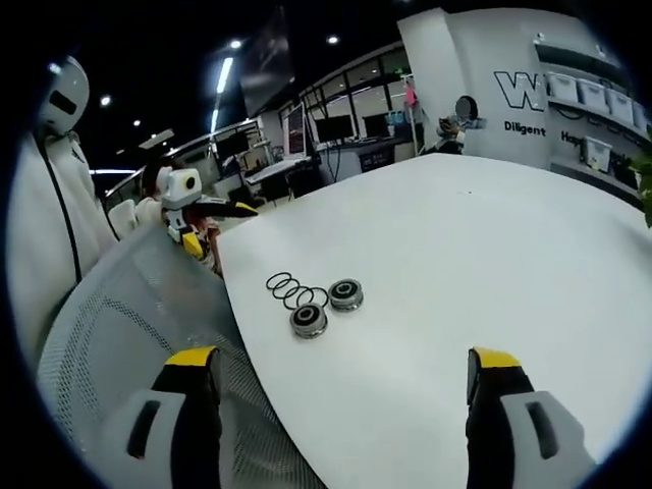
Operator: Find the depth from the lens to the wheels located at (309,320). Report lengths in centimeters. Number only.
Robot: 22.4
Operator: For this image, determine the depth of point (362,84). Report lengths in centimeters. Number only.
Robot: 317.2
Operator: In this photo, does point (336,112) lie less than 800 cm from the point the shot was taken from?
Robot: yes
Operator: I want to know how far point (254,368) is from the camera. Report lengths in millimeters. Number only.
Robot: 202
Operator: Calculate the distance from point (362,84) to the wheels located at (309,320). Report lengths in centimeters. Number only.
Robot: 439.5
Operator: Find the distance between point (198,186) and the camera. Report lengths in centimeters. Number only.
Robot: 33.0
